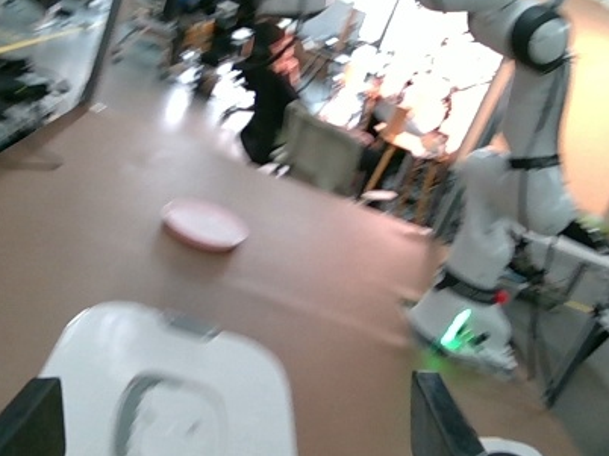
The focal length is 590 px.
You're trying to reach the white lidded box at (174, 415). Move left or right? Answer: That's left.
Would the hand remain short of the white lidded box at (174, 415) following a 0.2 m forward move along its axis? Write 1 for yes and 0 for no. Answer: 1
